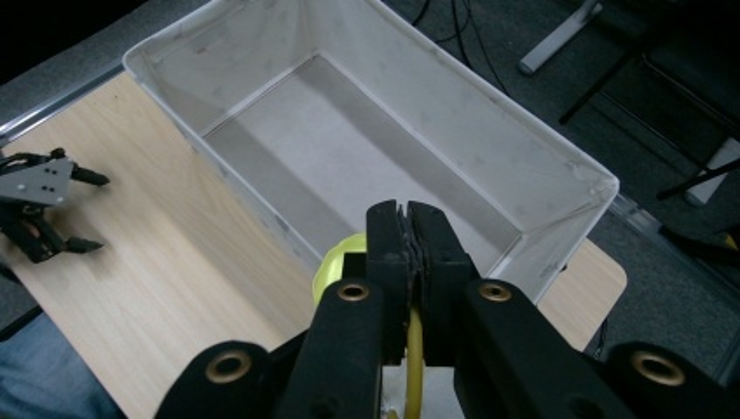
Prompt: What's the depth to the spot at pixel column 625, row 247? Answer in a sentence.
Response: The camera depth at the spot at pixel column 625, row 247 is 128.2 cm.

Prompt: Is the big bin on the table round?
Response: No, it's rectangular.

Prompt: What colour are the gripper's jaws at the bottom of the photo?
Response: The gripper's jaws are black.

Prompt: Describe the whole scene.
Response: A black gripper reaches over a light wooden table holding a large, empty whitish bin, with something yellow-green partly hidden behind the jaws. Another robotic gripper is at the left edge, and a bit of blue fabric shows in the bottom left corner. Beyond the table are a dark carpeted floor, some cables and furniture legs.

